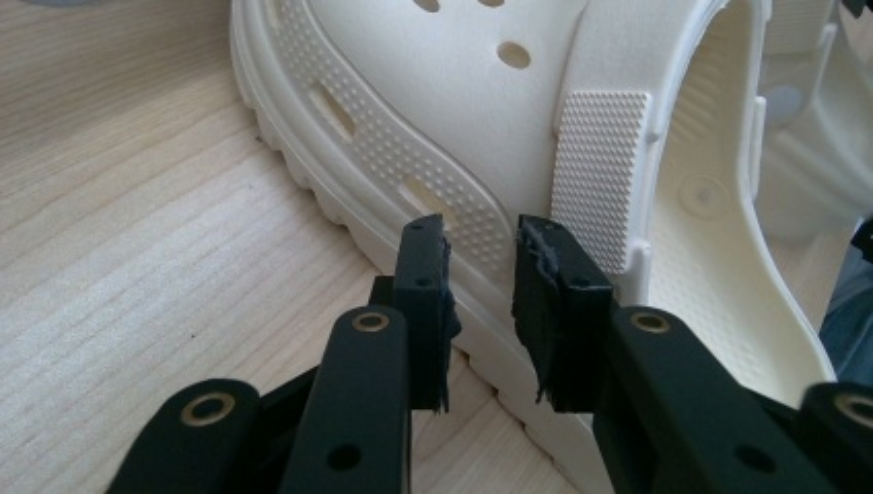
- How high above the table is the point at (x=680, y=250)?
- 3.0 cm.
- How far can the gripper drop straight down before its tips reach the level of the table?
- 4.2 cm.
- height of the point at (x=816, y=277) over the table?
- 0.0 cm.
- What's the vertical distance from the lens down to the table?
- 13.8 cm.
